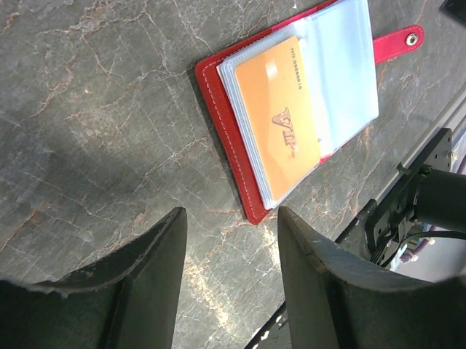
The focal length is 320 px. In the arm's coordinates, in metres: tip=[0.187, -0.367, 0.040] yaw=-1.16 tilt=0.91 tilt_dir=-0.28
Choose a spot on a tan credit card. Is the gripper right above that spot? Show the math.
Tan credit card: at (271, 74)
Going straight down, the gripper lands at: (194, 199)
Error right in the picture ≈ 0.044 m
Error up in the picture ≈ 0.067 m
Picture right, in the arm's axes = (cos(yaw), sin(yaw)) = (cos(-1.16), sin(-1.16)) = (0.399, -0.917)
Picture up, in the arm's axes = (-sin(yaw), cos(yaw)) = (0.917, 0.399)
Move = error right · picture right + error up · picture up = 0.044 · (0.399, -0.917) + 0.067 · (0.917, 0.399) = (0.079, -0.014) m
Target = tip + move = (0.187, -0.367) + (0.079, -0.014) = (0.266, -0.381) m
Distance to move = √(0.079² + (-0.014)²) = 0.080 m
Lined up (within 0.02 m)? 0.080 ≥ 0.02, so no
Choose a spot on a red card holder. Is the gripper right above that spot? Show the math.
Red card holder: at (403, 41)
Going straight down, the gripper lands at: (194, 199)
Error right in the picture ≈ 0.202 m
Error up in the picture ≈ 0.102 m
Picture right, in the arm's axes = (cos(yaw), sin(yaw)) = (cos(-1.16), sin(-1.16)) = (0.399, -0.917)
Picture up, in the arm's axes = (-sin(yaw), cos(yaw)) = (0.917, 0.399)
Move = error right · picture right + error up · picture up = 0.202 · (0.399, -0.917) + 0.102 · (0.917, 0.399) = (0.174, -0.145) m
Target = tip + move = (0.187, -0.367) + (0.174, -0.145) = (0.361, -0.512) m
Distance to move = √(0.174² + (-0.145)²) = 0.226 m
Lined up (within 0.02 m)? 0.226 ≥ 0.02, so no
